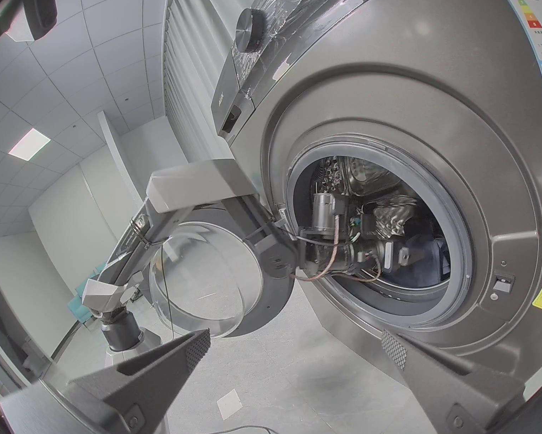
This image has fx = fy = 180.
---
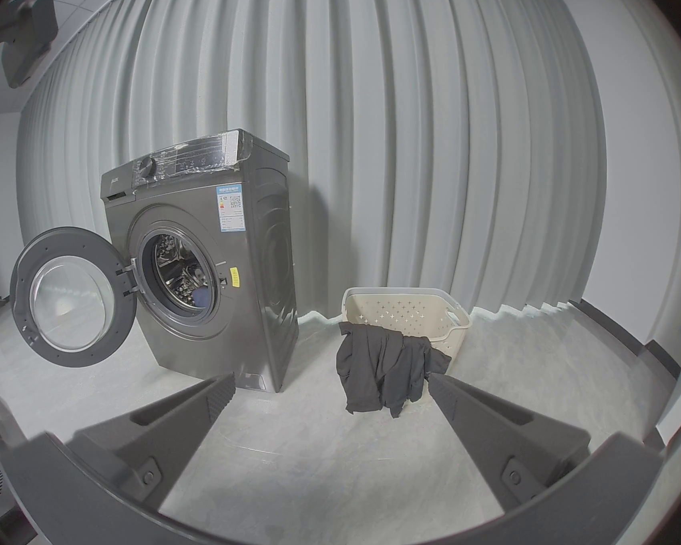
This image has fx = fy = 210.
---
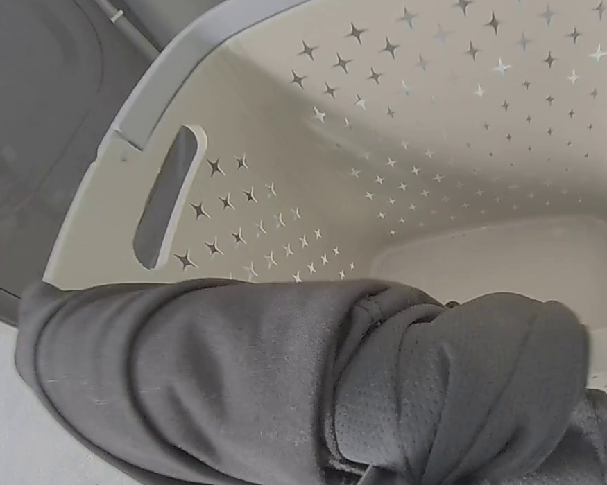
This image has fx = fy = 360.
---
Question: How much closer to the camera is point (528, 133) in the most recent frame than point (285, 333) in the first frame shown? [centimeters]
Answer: 44.7 cm

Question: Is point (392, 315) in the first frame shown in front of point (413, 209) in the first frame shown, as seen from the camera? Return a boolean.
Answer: True

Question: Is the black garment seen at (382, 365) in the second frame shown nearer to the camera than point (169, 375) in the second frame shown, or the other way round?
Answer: The black garment seen at (382, 365) in the second frame shown

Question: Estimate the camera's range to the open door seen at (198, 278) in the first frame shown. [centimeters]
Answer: Around 45.8 cm

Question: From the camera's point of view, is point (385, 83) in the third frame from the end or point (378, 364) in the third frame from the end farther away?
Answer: Point (378, 364) in the third frame from the end

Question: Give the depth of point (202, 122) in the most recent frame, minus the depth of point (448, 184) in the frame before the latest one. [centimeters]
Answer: -63.8 cm

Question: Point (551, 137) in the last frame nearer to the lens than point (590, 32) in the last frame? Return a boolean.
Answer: False

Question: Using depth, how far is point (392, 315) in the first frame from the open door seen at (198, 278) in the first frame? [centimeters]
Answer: Around 45.4 cm

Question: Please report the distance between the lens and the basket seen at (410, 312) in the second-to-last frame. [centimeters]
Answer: Around 78.8 cm

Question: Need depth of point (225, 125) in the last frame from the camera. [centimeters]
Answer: Around 29.0 cm

